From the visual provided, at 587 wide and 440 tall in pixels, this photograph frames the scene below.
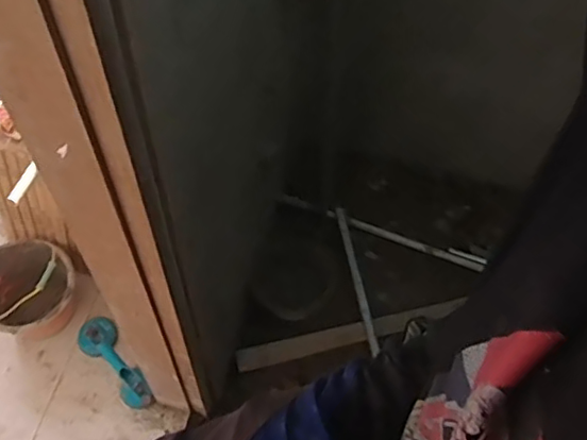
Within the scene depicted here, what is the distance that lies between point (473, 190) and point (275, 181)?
2.463 feet

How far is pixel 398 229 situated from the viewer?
2.273 metres

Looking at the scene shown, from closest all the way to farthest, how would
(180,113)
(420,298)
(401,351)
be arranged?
(401,351) → (180,113) → (420,298)

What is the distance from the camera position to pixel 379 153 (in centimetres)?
222.1

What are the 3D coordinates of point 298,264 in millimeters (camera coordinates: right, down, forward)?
(16, 148, 2029)

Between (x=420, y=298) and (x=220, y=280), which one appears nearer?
(x=220, y=280)

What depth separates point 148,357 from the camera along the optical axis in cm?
135.1

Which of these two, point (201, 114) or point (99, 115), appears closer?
point (99, 115)

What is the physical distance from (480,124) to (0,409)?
1789 mm

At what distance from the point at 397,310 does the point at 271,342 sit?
0.442 m

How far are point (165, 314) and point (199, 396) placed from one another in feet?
1.810

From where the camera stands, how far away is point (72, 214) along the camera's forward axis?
2.914 ft

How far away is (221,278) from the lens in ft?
6.209

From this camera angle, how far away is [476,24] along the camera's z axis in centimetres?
185.1

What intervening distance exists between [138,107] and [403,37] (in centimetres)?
141.9

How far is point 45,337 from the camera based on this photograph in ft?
5.779

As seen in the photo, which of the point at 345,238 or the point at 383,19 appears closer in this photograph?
the point at 383,19

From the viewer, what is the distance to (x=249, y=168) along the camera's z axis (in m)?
2.003

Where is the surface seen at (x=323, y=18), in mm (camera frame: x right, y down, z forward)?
(92, -611, 1832)

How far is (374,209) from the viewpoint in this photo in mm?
2257

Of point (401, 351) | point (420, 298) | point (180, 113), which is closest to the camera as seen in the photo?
point (401, 351)

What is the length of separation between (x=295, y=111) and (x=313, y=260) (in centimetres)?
50.6

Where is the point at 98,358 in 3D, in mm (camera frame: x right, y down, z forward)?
(-596, 424, 1836)
